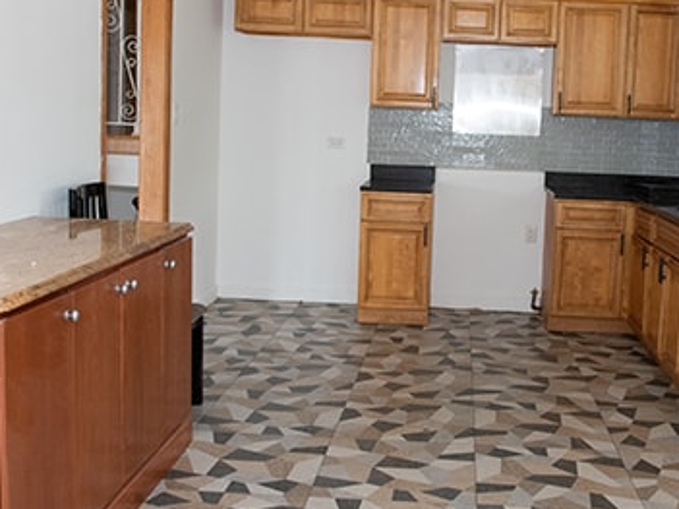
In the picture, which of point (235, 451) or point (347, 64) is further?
point (347, 64)

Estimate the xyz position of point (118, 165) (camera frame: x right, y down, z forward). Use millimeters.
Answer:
(-1372, -563, 5795)

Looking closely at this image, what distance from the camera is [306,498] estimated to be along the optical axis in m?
3.29

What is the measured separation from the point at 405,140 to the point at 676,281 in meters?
2.41

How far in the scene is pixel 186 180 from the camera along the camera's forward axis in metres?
5.67

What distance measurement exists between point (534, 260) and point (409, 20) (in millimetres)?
1904

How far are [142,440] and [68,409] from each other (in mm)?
658

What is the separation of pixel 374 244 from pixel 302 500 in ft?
9.02

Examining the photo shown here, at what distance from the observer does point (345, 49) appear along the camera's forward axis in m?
6.24

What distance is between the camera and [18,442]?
2.32 metres

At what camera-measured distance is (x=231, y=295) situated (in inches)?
261

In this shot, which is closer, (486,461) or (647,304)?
(486,461)

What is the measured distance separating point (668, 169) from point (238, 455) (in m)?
3.89

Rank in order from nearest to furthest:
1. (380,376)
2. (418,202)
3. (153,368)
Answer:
1. (153,368)
2. (380,376)
3. (418,202)

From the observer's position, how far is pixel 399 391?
4.50 metres

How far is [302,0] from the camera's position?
594 cm

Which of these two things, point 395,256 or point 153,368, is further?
point 395,256

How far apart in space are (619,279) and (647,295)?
0.53m

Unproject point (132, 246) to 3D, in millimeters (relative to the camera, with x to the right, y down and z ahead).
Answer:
(-662, -27, 2988)

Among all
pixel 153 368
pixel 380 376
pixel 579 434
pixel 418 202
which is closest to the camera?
pixel 153 368

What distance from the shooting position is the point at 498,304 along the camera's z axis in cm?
639

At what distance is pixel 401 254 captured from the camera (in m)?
5.81

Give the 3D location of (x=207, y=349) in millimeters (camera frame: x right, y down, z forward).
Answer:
(-736, 534, 5223)
